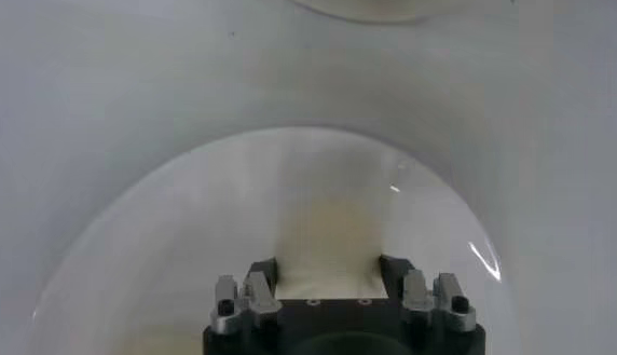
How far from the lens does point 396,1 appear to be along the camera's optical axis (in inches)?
10.33

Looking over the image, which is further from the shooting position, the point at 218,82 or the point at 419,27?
the point at 419,27

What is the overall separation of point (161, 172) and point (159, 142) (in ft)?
0.104

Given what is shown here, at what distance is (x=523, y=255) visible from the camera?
0.282m

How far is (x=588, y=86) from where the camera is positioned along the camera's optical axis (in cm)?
30.5

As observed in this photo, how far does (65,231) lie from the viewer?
0.214 m

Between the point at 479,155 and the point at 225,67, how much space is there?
0.663 feet

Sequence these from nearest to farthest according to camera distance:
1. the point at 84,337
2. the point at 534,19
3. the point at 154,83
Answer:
the point at 84,337, the point at 154,83, the point at 534,19

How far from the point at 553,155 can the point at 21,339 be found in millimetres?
400

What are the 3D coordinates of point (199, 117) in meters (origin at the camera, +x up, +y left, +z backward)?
(0.039, 0.072, -0.235)

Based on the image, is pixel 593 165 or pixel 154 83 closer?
pixel 154 83

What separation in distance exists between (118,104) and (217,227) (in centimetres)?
9.9

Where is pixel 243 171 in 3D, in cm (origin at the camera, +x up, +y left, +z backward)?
(0.4, 4.1, -22.2)

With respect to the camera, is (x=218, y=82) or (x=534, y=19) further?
(x=534, y=19)

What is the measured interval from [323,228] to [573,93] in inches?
9.87

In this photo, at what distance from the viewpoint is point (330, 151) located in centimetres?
23.1

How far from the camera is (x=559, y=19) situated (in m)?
0.301

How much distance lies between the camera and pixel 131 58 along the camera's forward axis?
229 mm

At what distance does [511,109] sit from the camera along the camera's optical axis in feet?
0.939

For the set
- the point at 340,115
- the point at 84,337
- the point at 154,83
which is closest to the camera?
the point at 84,337

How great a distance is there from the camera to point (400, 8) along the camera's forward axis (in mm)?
264

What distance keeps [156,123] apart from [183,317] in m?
0.124

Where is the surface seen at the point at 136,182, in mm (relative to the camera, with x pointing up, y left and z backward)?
(-3, 108, -224)
